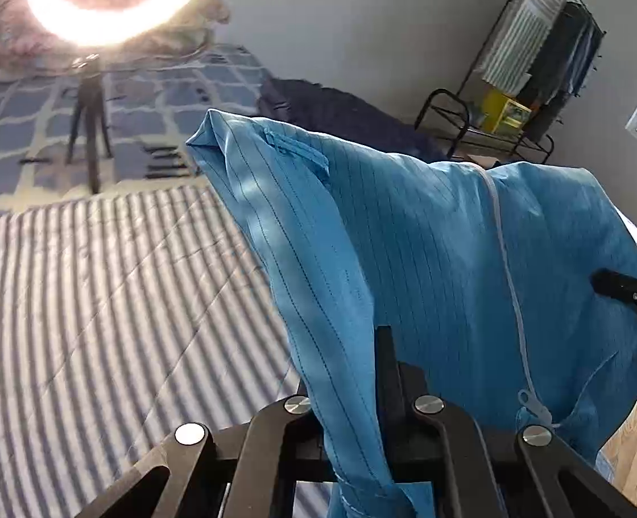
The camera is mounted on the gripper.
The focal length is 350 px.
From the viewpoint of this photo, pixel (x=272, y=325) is 40 centimetres away.
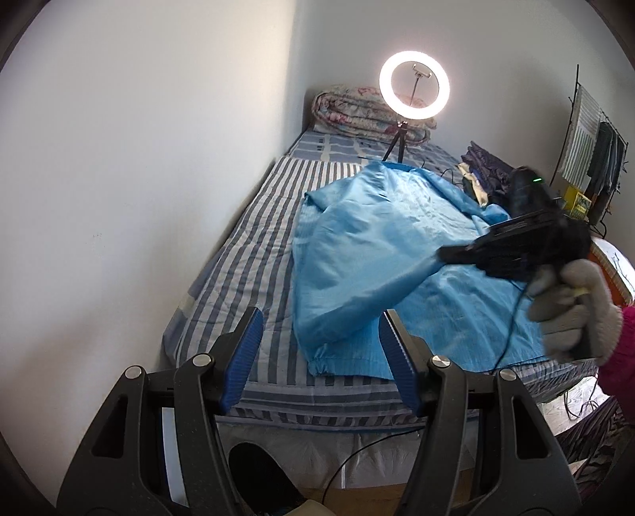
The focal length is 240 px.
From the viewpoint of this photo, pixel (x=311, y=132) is 126 centimetres away.
